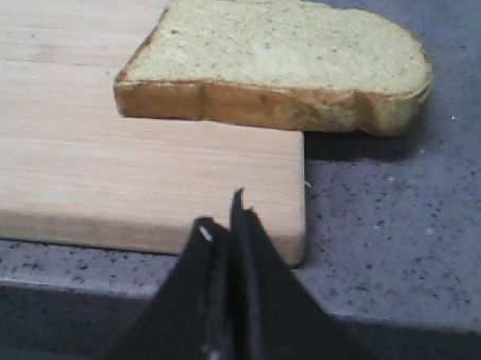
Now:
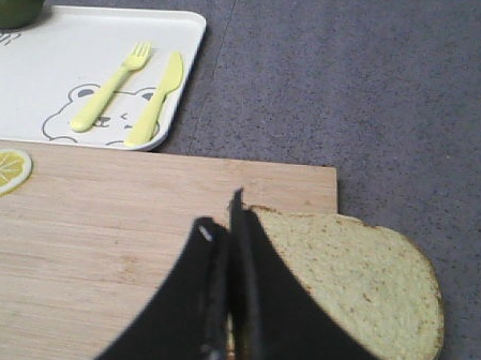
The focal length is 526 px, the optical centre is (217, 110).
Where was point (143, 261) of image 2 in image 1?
[64, 48]
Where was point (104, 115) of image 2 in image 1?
out of view
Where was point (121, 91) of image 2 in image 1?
out of view
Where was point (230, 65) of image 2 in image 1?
out of view
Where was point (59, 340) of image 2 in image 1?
out of view
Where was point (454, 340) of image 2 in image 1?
[442, 117]
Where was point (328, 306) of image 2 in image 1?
[290, 58]
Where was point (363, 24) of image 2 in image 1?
out of view
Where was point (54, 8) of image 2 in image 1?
out of view
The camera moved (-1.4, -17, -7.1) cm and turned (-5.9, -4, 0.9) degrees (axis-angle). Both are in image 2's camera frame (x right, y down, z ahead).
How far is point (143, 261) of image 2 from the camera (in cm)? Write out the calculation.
Match in image 1: (64, 48)
Lens distortion: small
Corrected for the turn = (64, 48) rotated by (5.9, 4, -0.9) degrees = (99, -4)
Disparity in y = -4 - 261 = -265 px
Pixels from centre = -4 - 110 = -114 px
Depth = (focal length * move down - pixels from centre * move ahead) / disparity = (526 * (-17) - (-114) * (-7.1)) / (-265) = (-8942 - 809.4) / (-265) = -9751.4 / (-265) = 36.8 cm
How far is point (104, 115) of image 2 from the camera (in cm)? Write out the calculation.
Match in image 1: out of view, so can't triangulate
Estimated depth ~ 52.3 cm
